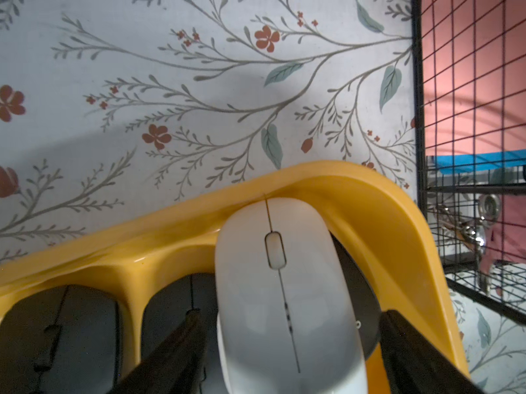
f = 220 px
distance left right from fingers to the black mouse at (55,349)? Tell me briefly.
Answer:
Estimate: 109 mm left.
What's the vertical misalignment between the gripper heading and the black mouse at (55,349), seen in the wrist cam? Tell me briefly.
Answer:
Around 17 mm down, I think.
